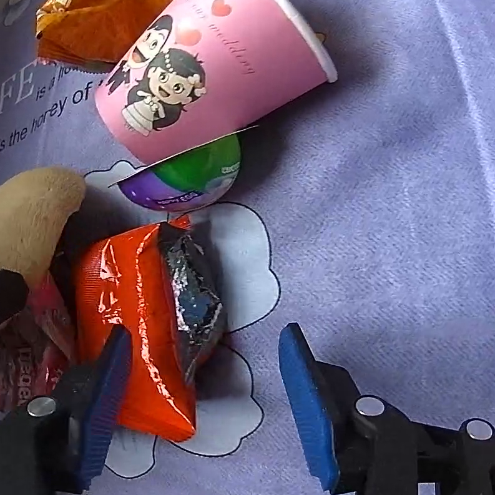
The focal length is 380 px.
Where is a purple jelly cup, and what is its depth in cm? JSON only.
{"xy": [193, 180], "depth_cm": 14.4}
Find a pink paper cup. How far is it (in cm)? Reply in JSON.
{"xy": [211, 55], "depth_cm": 12.4}
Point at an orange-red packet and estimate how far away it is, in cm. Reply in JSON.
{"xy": [143, 329], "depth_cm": 13.9}
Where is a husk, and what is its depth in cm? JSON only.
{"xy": [18, 230], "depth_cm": 15.6}
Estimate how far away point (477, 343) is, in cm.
11.2
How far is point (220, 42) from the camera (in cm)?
12.2
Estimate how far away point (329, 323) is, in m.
0.141
